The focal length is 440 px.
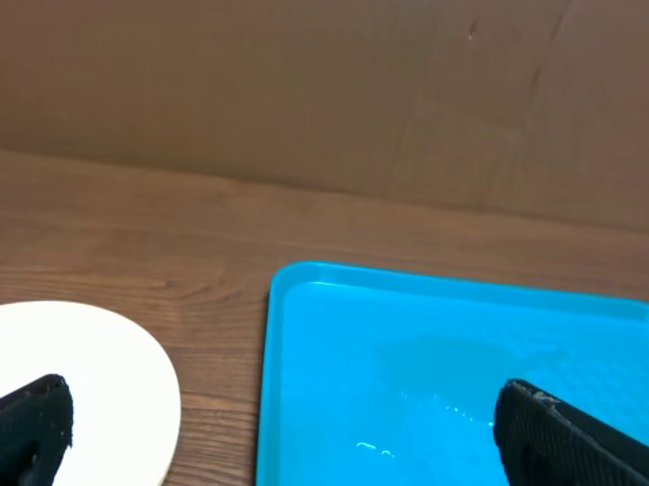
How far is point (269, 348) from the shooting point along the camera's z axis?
1.038 ft

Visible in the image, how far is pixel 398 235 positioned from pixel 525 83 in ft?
0.816

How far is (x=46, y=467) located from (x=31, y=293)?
0.315 meters

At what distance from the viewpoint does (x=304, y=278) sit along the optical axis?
41.5cm

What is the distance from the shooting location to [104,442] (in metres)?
0.236

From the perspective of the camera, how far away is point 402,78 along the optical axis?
552 mm

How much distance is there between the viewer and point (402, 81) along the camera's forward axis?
0.553 meters

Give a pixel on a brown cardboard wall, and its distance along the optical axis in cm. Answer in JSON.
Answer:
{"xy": [322, 93], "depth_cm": 55.5}

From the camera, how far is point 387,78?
1.805 ft

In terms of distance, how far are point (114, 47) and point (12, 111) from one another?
0.605ft

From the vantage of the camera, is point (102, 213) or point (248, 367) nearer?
point (248, 367)

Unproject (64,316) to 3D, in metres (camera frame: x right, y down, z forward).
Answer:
(-0.178, 0.051, 0.285)

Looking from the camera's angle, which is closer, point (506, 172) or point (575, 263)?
point (575, 263)

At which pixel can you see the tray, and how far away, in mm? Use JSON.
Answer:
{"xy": [472, 365], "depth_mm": 361}

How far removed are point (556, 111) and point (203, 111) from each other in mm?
453

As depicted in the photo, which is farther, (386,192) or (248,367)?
(386,192)

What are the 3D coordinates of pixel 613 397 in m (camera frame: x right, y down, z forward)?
(0.222, 0.120, 0.359)

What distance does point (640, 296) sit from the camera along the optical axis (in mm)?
516

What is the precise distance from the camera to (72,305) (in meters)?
0.286
